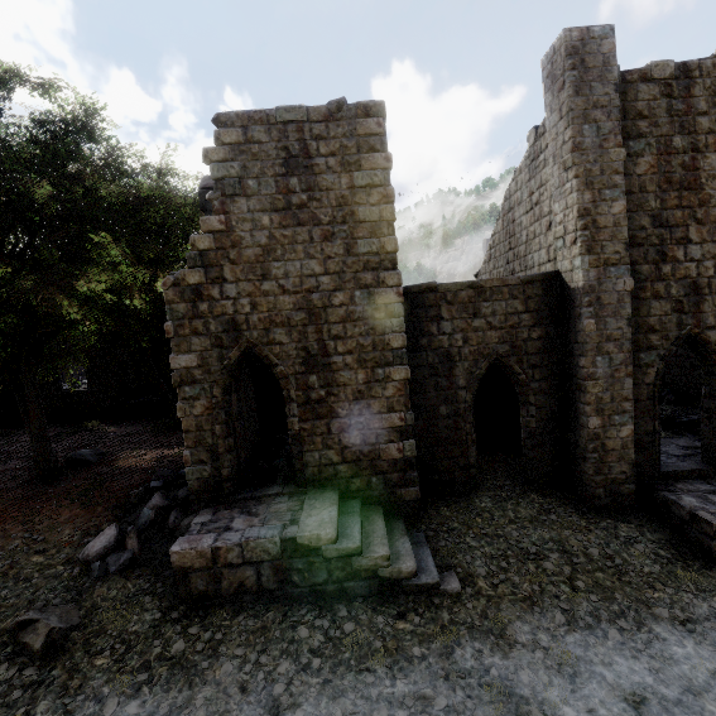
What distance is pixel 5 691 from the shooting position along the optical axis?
7097 mm

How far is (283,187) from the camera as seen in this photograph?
10242 millimetres

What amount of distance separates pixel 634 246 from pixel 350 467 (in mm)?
9792

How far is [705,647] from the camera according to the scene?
7.26m

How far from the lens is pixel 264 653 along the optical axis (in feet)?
24.7

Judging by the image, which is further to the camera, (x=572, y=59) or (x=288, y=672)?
(x=572, y=59)

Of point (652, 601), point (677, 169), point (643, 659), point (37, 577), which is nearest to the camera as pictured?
point (643, 659)

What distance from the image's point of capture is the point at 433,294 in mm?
11640

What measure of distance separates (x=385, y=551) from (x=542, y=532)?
4.50 metres

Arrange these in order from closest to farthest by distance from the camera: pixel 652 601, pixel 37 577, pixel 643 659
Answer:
1. pixel 643 659
2. pixel 652 601
3. pixel 37 577

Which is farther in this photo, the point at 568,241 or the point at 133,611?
the point at 568,241

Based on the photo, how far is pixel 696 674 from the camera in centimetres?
682

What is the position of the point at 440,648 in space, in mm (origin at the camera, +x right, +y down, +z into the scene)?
(1550, 5437, 7487)

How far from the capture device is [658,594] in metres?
8.39

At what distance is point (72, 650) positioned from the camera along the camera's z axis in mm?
7749

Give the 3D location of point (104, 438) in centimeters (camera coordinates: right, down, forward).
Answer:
(-1145, 365, 1880)

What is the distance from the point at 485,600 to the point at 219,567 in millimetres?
5661

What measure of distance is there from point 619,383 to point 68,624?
13.7m

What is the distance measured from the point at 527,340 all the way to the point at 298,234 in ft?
23.6

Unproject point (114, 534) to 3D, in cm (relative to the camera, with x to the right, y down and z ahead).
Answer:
(-592, 431, 1011)

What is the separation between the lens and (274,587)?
8.64 m

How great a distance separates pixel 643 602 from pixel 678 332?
7.08 meters

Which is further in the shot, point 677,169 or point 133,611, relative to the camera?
point 677,169
